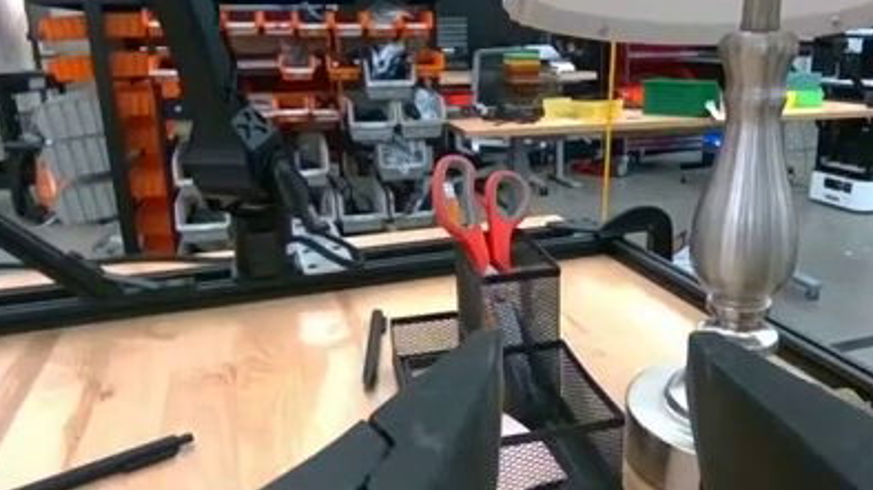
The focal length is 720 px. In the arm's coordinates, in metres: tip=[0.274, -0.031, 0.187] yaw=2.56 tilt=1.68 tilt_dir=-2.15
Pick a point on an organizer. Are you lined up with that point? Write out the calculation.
Organizer: pixel (561, 453)
Going straight down, the gripper lands: below the picture
Error right in the picture: about 0.004 m
Error up in the picture: about 0.236 m
Picture right, in the arm's axes = (cos(yaw), sin(yaw)) = (cos(2.56), sin(2.56)) = (-0.836, 0.549)
Picture up, in the arm's axes = (-sin(yaw), cos(yaw)) = (-0.549, -0.836)
Move = error right * picture right + error up * picture up = 0.004 * (-0.836, 0.549) + 0.236 * (-0.549, -0.836) = (-0.133, -0.195) m
Target = tip + move = (0.274, -0.031) + (-0.133, -0.195) = (0.141, -0.226) m
Distance to move = sqrt((-0.133)^2 + (-0.195)^2) = 0.236 m
Lined up (within 0.02 m)? 0.236 >= 0.02, so no
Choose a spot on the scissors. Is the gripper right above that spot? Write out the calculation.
Scissors: pixel (468, 211)
Going straight down, the gripper lands: below the picture
Error right in the picture: about -0.054 m
Error up in the picture: about 0.414 m
Picture right, in the arm's axes = (cos(yaw), sin(yaw)) = (cos(2.56), sin(2.56)) = (-0.836, 0.549)
Picture up, in the arm's axes = (-sin(yaw), cos(yaw)) = (-0.549, -0.836)
Move = error right * picture right + error up * picture up = -0.054 * (-0.836, 0.549) + 0.414 * (-0.549, -0.836) = (-0.182, -0.376) m
Target = tip + move = (0.274, -0.031) + (-0.182, -0.376) = (0.092, -0.407) m
Distance to move = sqrt((-0.182)^2 + (-0.376)^2) = 0.418 m
Lined up (within 0.02 m)? 0.418 >= 0.02, so no
